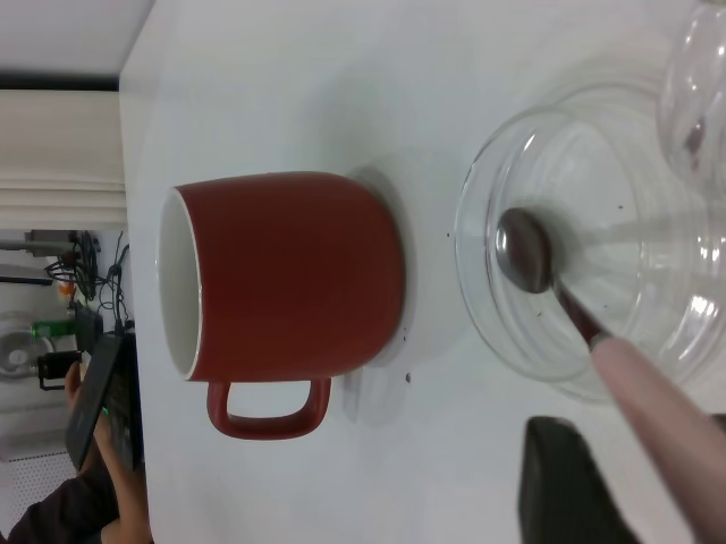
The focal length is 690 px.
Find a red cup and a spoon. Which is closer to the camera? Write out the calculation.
Red cup: pixel (280, 265), depth ≈ 26.3 cm
Spoon: pixel (684, 442), depth ≈ 11.4 cm
Comparison: 11.4 < 26.3
Answer: spoon
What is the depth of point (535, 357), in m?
0.227
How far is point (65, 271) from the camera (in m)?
2.015
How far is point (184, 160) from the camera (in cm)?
61.6
